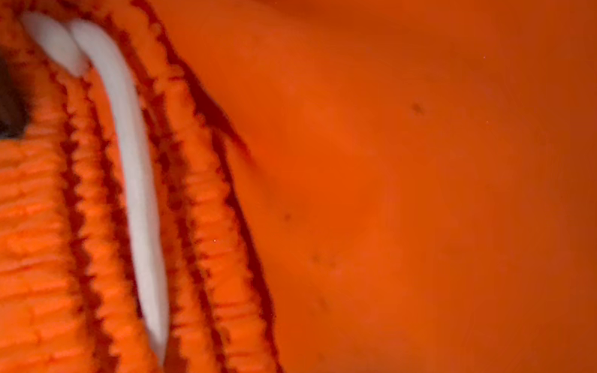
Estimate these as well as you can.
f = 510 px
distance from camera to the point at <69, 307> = 8.6 cm
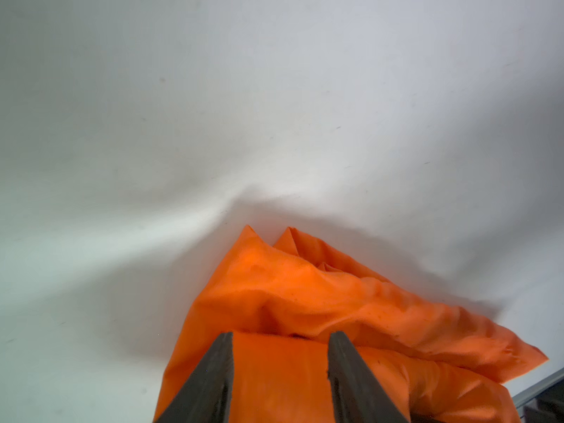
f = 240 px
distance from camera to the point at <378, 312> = 16.2 cm
